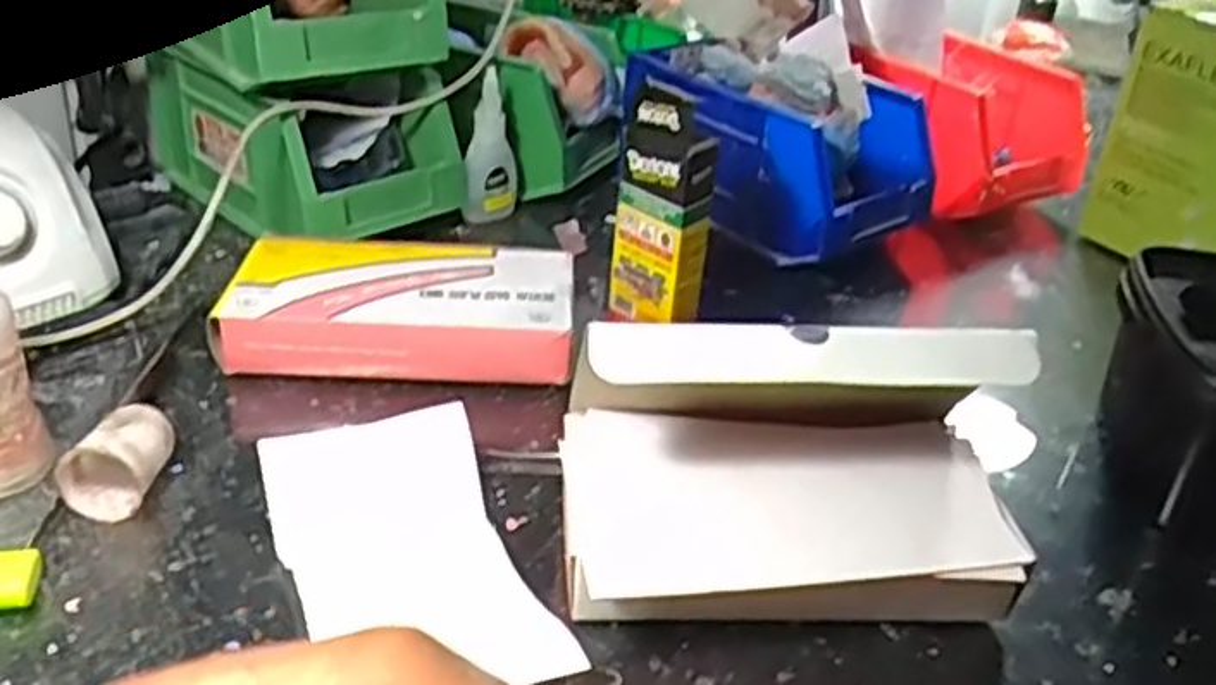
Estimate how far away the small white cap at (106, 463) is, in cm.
39.4
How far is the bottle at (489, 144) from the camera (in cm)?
61.3
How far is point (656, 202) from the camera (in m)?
0.492
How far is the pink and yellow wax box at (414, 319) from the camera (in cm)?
50.0
